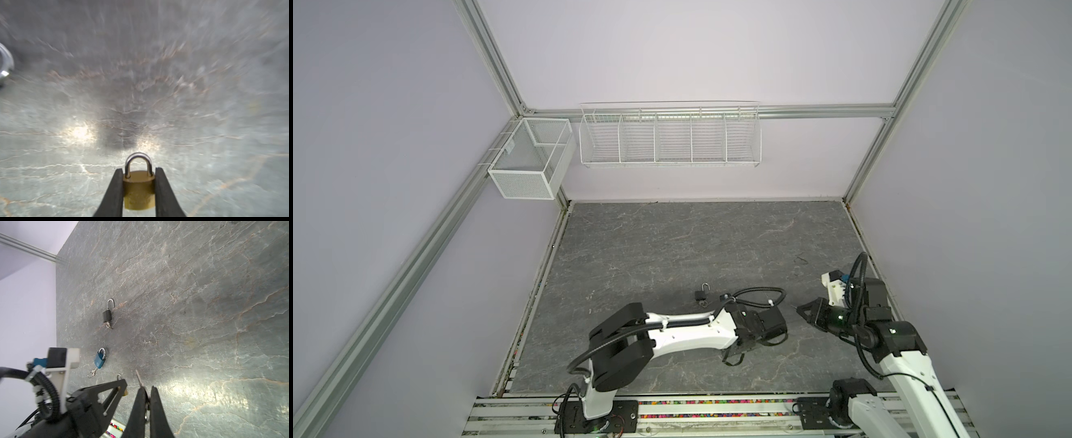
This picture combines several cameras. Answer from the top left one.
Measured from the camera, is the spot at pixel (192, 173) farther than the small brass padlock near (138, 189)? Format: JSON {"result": true}
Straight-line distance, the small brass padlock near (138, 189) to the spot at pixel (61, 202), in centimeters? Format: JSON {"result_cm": 11.2}
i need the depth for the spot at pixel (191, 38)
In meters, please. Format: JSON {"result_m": 0.128}
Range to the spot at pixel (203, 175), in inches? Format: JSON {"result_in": 6.5}
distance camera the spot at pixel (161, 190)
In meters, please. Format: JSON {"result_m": 0.072}
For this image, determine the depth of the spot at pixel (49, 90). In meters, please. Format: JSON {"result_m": 0.108}
